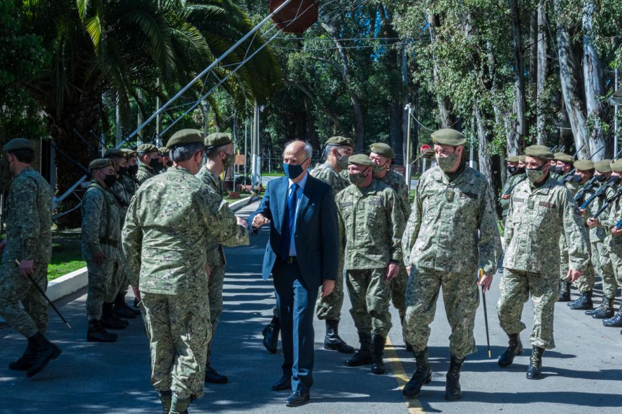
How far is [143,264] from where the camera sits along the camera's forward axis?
5133 mm

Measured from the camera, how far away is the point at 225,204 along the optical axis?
5.12 m

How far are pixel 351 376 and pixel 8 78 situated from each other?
692 centimetres

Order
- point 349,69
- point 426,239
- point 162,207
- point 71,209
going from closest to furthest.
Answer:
point 162,207 < point 426,239 < point 71,209 < point 349,69

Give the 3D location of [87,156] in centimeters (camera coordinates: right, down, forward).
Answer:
(-540, -123, 1838)

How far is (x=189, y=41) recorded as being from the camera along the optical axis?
16.3 meters

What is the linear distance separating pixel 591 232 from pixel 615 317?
1.55 metres

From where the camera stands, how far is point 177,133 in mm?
5340

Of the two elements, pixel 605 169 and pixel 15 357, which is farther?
pixel 605 169

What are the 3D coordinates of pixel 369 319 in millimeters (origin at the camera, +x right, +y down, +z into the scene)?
(556, 1066, 7215)

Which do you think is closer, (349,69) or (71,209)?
(71,209)

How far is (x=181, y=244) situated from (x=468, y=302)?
2.47 meters

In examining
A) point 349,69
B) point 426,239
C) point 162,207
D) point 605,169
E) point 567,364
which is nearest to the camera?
point 162,207

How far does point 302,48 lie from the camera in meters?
44.9

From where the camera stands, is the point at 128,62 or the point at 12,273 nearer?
the point at 12,273

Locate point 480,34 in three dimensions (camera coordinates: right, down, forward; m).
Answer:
(4.95, -5.06, 22.23)

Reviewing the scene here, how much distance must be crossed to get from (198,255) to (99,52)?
10.3 m

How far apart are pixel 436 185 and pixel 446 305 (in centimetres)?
99

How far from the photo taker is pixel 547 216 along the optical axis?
7141 mm

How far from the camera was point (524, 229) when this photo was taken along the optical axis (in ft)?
23.6

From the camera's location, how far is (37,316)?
22.2 feet

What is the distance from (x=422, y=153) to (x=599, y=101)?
46.3 ft

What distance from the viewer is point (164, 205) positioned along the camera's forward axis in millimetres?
5035
